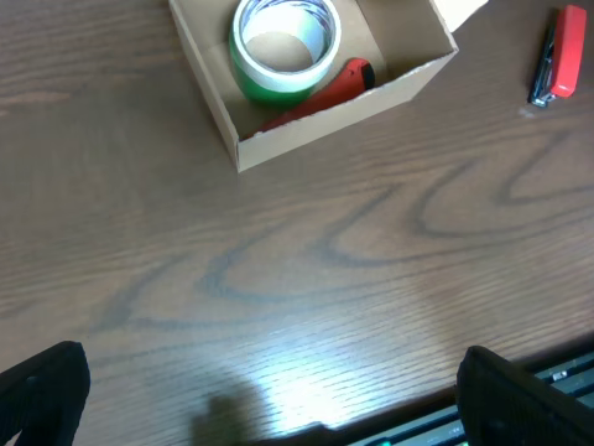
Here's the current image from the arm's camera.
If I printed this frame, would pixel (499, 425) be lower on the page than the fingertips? Yes
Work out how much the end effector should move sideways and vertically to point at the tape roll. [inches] 1.2 in right / 3.1 in up
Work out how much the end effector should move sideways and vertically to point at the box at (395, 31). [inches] 4.7 in right / 2.7 in up
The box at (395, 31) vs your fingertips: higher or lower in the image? Higher
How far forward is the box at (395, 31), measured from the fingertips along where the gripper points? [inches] Around 13.8 in
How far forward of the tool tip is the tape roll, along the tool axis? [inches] Around 13.4 in
